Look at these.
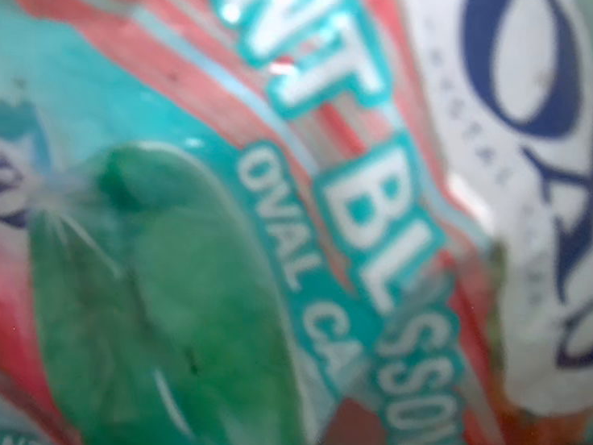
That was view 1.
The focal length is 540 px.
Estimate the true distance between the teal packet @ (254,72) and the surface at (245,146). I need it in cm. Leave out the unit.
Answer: 0.8
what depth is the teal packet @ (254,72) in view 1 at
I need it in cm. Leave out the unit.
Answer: 6.0
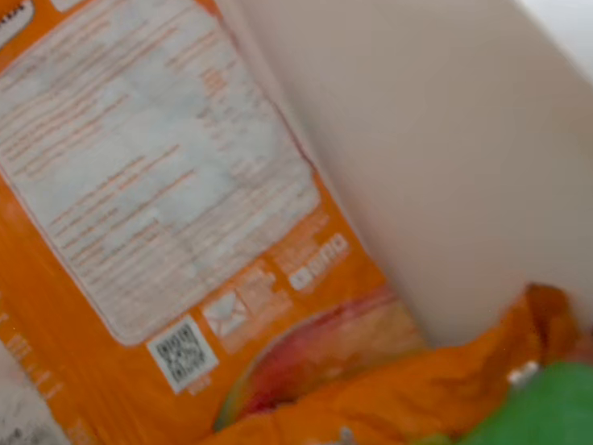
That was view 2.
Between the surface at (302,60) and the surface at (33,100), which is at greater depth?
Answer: surface at (302,60)
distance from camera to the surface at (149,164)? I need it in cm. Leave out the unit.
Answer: 11.6
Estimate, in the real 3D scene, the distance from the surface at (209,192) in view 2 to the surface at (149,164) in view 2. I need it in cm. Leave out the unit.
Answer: 1.5
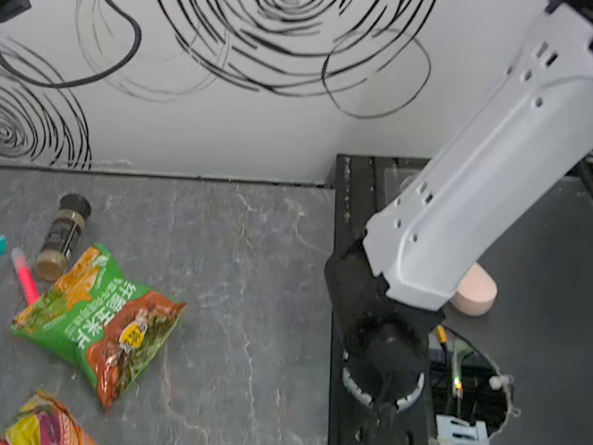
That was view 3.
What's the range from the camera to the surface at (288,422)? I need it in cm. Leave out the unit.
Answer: 50.4
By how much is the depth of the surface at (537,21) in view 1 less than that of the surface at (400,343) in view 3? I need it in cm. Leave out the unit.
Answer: 35.3
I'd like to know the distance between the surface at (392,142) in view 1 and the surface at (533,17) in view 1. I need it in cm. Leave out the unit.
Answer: 2.2
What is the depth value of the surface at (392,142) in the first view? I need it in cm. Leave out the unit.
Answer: 6.5
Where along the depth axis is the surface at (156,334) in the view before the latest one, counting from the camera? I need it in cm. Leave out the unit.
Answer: 11.8
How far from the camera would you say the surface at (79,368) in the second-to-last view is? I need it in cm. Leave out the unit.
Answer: 11.4
